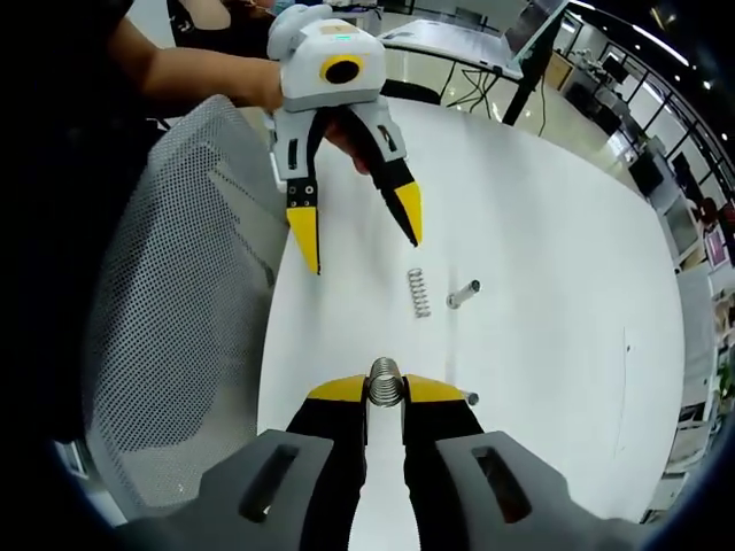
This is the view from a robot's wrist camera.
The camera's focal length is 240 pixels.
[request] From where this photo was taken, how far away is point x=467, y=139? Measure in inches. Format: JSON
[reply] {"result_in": 14.7}
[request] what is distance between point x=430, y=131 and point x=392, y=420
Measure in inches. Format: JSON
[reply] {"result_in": 17.1}
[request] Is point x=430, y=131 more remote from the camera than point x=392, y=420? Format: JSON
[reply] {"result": true}
